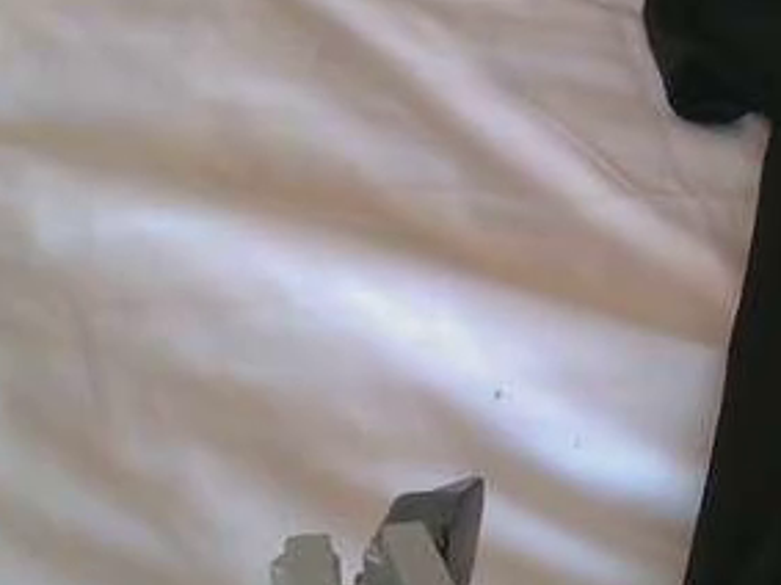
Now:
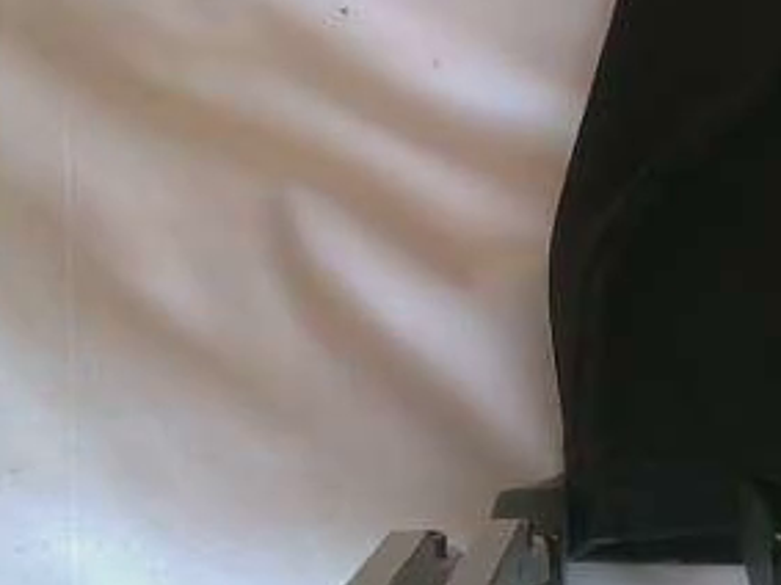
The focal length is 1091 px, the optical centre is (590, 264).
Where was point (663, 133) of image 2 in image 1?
[774, 513]
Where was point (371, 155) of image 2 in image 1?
[530, 546]
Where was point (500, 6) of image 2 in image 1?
[626, 383]
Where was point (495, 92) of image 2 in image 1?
[627, 470]
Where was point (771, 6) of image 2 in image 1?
out of view
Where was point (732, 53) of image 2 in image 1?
out of view
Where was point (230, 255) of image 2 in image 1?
out of view
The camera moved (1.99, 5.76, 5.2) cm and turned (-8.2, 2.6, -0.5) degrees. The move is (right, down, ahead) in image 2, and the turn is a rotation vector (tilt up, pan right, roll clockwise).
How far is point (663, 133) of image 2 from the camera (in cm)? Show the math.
Match in image 1: (774, 513)
Lens distortion: small
Corrected for the turn = (774, 513) rotated by (8.2, -2.6, 0.5) degrees = (718, 353)
Parallax in y = 353 - 133 = 220 px
Pixels from centre = 353 - 264 = 89 px
Depth = (focal length × move down - pixels from centre × move ahead) / parallax = (1091 × 5.76 - 89 × 5.2) / 220 = (6284.16 - 462.8) / 220 = 5821.36 / 220 = 26.5 cm
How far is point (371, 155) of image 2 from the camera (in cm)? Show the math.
Match in image 1: (530, 546)
Lens distortion: small
Corrected for the turn = (530, 546) rotated by (8.2, -2.6, 0.5) degrees = (481, 384)
Parallax in y = 384 - 155 = 229 px
Pixels from centre = 384 - 264 = 120 px
Depth = (focal length × move down - pixels from centre × move ahead) / parallax = (1091 × 5.76 - 120 × 5.2) / 229 = (6284.16 - 624) / 229 = 5660.16 / 229 = 24.7 cm
